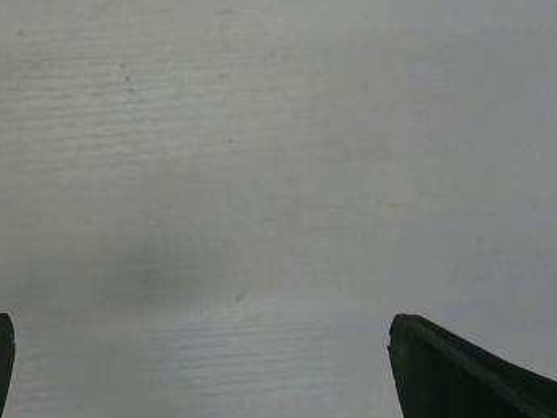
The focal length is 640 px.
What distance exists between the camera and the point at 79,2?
0.241m

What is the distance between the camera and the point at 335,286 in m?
0.270

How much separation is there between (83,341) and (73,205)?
0.054 meters

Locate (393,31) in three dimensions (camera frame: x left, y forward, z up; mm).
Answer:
(-47, 274, 74)

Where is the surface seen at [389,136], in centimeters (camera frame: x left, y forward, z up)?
(-4.6, 27.5, 3.0)

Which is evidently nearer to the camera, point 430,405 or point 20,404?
point 430,405

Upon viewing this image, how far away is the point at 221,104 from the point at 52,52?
6.8cm

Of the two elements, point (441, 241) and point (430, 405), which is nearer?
point (430, 405)

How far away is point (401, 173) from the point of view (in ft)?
0.907

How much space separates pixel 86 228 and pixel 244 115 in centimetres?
7.8

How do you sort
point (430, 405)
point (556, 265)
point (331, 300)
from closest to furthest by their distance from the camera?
point (430, 405), point (331, 300), point (556, 265)

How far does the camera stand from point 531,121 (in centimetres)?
29.2

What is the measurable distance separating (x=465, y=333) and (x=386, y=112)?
0.103m

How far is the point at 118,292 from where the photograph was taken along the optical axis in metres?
0.246

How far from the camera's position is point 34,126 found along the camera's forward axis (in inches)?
9.33

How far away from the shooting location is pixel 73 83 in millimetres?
241

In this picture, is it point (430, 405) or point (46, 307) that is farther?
point (46, 307)

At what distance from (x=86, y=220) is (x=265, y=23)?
0.107 metres

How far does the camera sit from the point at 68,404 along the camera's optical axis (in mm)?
242

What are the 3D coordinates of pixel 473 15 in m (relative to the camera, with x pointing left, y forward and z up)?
(-0.082, 0.284, 0.082)

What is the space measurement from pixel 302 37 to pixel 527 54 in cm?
10.2

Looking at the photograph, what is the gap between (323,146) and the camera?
0.877 feet

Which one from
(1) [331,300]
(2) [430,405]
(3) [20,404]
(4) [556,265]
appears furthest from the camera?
(4) [556,265]
